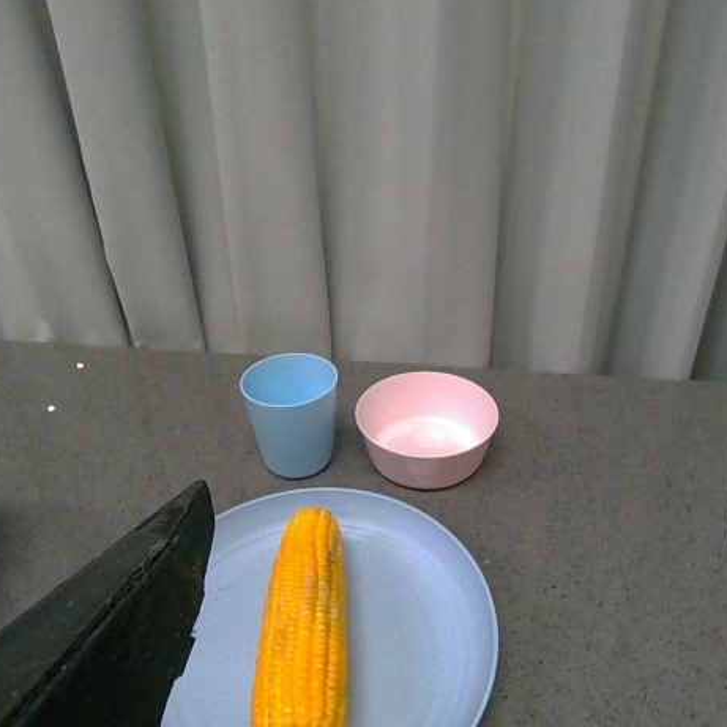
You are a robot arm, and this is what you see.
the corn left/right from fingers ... 6.0cm to the left
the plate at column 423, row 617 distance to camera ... 39.2cm
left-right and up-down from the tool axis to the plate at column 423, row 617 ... 0.1cm to the right, 26.8cm down
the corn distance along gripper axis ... 10.5cm
